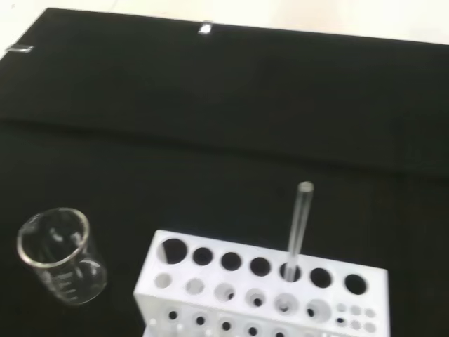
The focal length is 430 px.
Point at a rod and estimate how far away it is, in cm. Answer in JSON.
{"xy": [298, 225], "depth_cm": 30.9}
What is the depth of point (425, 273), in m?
0.500
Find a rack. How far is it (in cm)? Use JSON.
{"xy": [266, 294], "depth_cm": 39.2}
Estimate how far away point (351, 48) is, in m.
0.801
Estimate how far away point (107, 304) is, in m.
0.480
